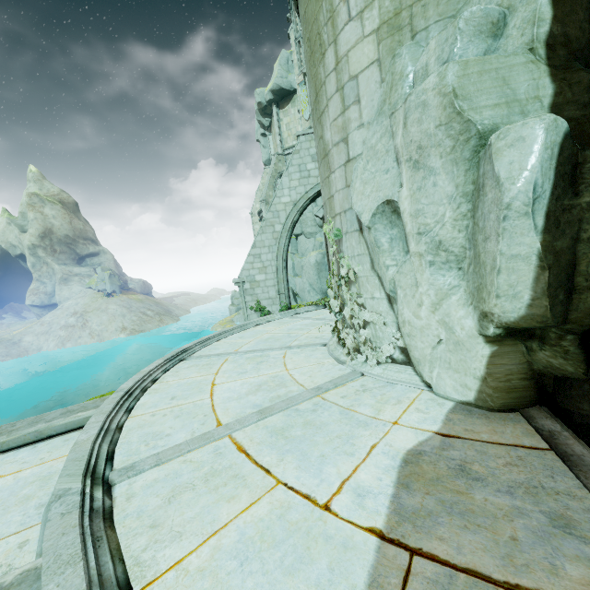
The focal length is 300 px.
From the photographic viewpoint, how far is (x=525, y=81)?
9.12ft

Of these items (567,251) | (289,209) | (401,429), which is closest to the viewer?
(567,251)

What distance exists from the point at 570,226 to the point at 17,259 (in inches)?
3235

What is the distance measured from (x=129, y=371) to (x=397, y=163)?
43741mm

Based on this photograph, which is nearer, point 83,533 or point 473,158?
point 83,533

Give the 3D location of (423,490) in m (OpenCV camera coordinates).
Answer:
(1.06, 1.62, 2.44)

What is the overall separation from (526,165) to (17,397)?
144 ft

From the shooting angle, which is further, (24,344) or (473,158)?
(24,344)

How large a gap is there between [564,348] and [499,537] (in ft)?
6.38

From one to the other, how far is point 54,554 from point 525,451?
12.8ft

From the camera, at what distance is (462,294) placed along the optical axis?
340 centimetres

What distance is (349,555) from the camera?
1.99 meters

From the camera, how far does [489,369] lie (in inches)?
132

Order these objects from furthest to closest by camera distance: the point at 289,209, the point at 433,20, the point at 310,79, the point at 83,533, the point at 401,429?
the point at 289,209 → the point at 310,79 → the point at 433,20 → the point at 401,429 → the point at 83,533

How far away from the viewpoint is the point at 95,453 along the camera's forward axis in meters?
3.46

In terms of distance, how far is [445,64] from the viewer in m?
2.93

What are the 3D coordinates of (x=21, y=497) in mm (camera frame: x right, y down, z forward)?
(-2952, 2185, 3186)

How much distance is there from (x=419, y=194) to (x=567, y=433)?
2.81 meters

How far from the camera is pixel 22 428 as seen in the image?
4395 millimetres

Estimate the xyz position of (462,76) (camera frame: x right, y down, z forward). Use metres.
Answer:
(1.62, -2.11, 2.86)

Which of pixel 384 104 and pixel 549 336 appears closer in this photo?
pixel 549 336

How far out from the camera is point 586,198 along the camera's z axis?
8.30 ft

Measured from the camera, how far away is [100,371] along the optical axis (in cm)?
3659
